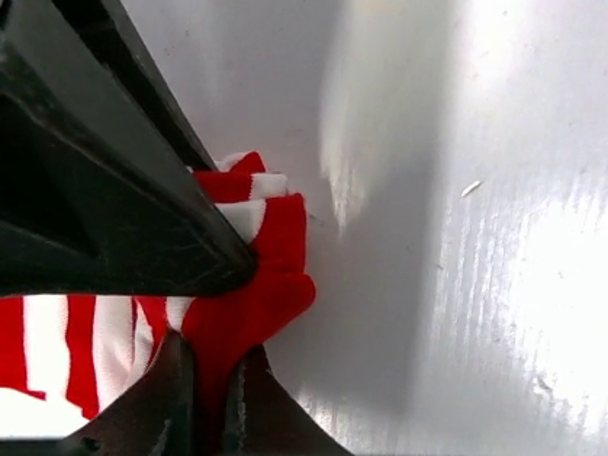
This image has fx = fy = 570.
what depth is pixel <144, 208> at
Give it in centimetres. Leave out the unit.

9

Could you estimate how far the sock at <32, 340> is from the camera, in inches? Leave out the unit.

7

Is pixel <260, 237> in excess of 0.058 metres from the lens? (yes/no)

Yes

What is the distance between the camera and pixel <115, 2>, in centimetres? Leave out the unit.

10

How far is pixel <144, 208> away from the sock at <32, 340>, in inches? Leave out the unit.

4

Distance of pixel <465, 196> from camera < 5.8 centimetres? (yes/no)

No

